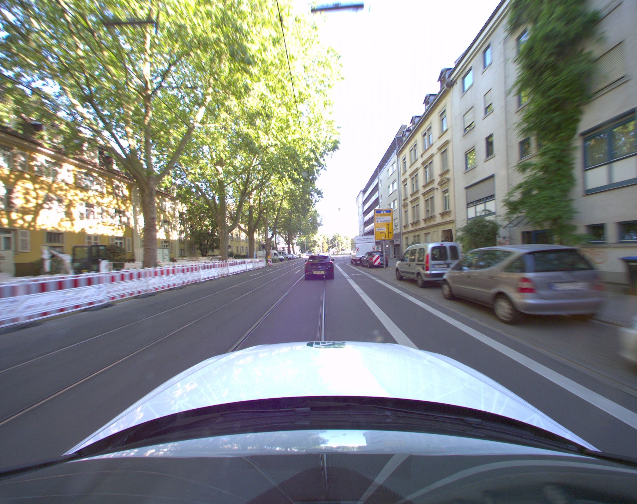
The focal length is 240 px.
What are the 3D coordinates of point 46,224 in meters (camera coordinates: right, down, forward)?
(-22.06, -2.05, 18.98)

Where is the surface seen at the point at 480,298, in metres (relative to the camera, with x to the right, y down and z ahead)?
(3.80, 1.13, 5.76)

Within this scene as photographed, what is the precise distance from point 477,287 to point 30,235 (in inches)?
1124

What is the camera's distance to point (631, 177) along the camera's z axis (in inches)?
318

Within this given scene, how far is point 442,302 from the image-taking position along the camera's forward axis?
707 centimetres

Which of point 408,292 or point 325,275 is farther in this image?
point 325,275

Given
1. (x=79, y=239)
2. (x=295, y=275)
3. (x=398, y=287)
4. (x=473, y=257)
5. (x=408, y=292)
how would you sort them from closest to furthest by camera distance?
(x=473, y=257), (x=408, y=292), (x=398, y=287), (x=295, y=275), (x=79, y=239)

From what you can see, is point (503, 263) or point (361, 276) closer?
point (503, 263)

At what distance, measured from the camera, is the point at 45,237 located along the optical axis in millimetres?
18905

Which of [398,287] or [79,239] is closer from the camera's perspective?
[398,287]

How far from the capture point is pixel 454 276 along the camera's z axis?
6883mm

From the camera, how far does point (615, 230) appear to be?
862cm

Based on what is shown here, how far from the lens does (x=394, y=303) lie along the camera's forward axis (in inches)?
274

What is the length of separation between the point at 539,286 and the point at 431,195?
20699mm

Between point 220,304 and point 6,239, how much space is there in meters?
21.2

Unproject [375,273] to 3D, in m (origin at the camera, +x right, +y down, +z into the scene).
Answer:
(3.51, 1.52, 15.84)

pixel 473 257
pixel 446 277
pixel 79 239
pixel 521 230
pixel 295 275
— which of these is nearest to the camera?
pixel 473 257

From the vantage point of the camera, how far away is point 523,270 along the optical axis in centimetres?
459

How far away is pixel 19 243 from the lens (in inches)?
679

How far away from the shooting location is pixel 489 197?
18182 mm

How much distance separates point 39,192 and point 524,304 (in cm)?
3002

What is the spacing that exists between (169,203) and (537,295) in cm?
4095

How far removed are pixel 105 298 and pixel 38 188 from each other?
19.3m
